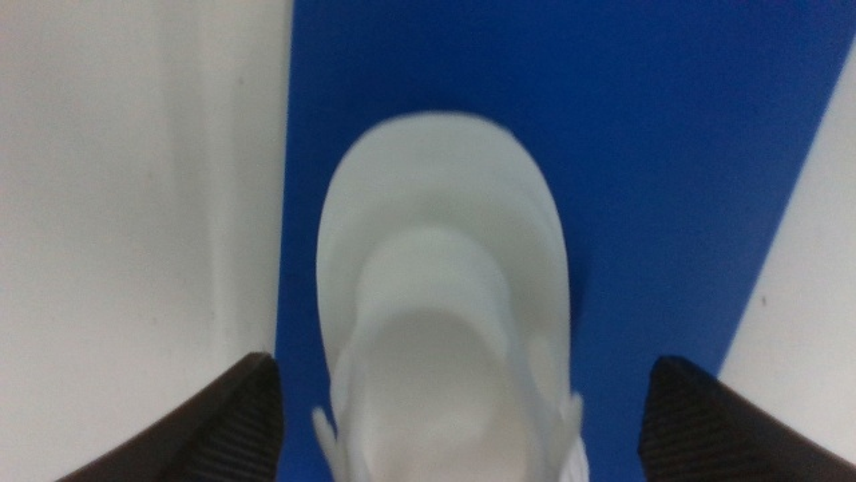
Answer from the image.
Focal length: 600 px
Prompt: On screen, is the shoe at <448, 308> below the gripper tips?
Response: no

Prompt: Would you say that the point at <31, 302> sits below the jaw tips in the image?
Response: no

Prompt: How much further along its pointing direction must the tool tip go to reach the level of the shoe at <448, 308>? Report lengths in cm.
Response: about 1.7 cm

